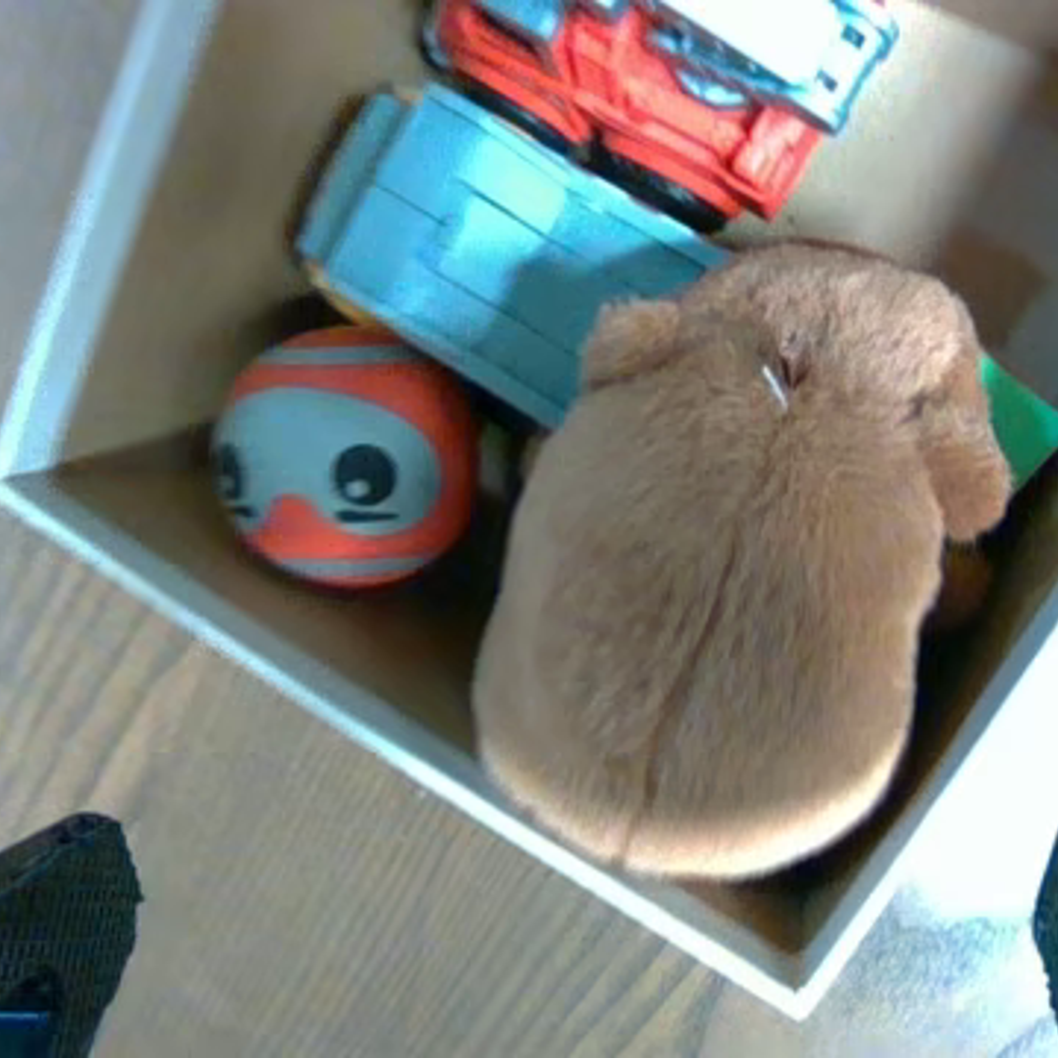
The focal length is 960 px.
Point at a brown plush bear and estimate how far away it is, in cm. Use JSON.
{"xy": [771, 465], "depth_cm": 13.3}
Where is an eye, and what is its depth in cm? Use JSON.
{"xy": [365, 468], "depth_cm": 19.8}
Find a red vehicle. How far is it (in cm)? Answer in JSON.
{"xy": [618, 77], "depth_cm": 18.0}
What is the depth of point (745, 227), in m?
0.216
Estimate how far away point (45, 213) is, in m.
0.303
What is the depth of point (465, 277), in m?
0.188
